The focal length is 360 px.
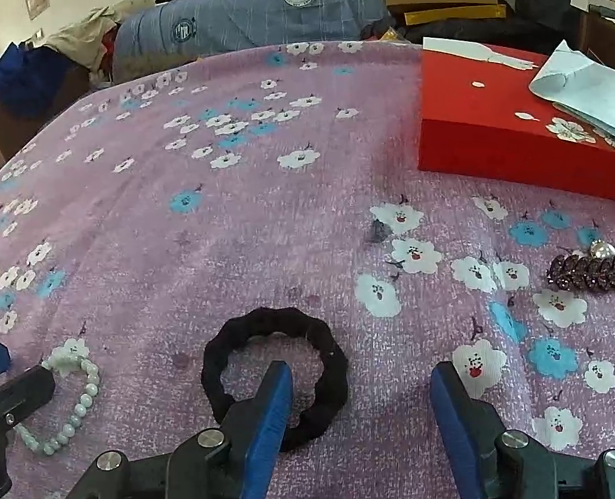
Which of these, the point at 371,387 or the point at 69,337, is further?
the point at 69,337

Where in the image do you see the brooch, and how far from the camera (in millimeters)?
[592,272], 128 millimeters

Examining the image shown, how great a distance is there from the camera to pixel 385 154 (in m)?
0.222

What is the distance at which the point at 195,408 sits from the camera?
123mm

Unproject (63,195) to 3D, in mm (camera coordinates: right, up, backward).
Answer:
(-228, 53, -270)

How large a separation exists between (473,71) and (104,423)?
33.1cm

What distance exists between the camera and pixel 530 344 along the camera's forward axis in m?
0.118

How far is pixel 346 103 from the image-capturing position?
287 millimetres

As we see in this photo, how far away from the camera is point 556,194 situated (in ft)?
0.576

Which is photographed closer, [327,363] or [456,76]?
[327,363]

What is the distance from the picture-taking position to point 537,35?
75.8 cm

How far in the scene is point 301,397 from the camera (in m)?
0.120

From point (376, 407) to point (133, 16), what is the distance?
2142 millimetres

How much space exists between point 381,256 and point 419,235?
2.3 cm

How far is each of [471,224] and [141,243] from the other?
18.5cm

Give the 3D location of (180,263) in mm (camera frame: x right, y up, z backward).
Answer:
(-67, -7, -179)

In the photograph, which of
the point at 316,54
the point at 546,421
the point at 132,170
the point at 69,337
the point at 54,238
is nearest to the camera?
the point at 546,421

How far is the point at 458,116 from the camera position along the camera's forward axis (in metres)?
0.183
